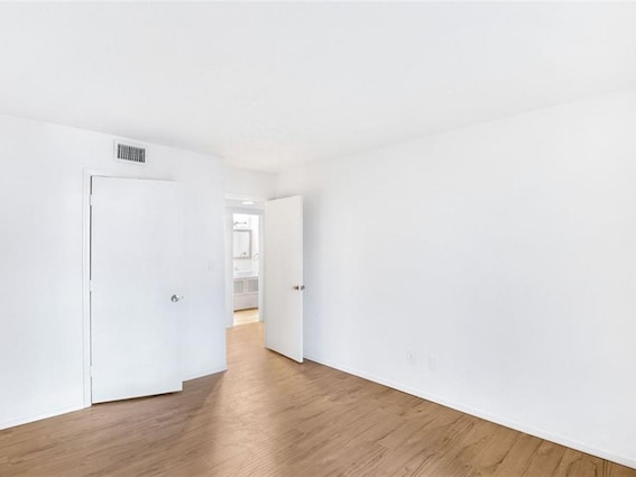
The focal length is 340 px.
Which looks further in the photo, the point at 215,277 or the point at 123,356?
the point at 215,277

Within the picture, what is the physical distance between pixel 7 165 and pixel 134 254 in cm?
116

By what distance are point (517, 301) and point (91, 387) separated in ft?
12.4

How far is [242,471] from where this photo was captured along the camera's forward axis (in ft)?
7.15

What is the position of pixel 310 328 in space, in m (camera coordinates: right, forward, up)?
(-0.10, 4.42, -1.18)

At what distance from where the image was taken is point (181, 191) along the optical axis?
3.52 metres

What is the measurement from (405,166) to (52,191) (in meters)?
3.22

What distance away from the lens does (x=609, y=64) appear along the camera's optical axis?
194 centimetres

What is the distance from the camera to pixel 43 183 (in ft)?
9.47

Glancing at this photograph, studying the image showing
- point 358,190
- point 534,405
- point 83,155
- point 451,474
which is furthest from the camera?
point 358,190

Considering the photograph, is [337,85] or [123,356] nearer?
[337,85]

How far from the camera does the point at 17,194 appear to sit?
9.09 feet

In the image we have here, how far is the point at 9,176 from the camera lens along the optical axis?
274 centimetres

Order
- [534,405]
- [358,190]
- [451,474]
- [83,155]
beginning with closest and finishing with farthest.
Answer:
[451,474]
[534,405]
[83,155]
[358,190]

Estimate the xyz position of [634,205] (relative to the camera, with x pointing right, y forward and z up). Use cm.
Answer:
(207, 218, 21)

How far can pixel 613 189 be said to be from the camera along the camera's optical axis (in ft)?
7.38

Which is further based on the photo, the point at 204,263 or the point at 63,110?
the point at 204,263

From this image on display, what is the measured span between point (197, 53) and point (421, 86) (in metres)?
1.38

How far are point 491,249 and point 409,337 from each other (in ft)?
3.85

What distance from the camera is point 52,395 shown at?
2.91m

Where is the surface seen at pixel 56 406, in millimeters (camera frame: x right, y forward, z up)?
(-2244, 2927, -1446)

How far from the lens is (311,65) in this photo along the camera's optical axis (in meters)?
1.95

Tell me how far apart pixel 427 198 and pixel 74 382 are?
3.62m
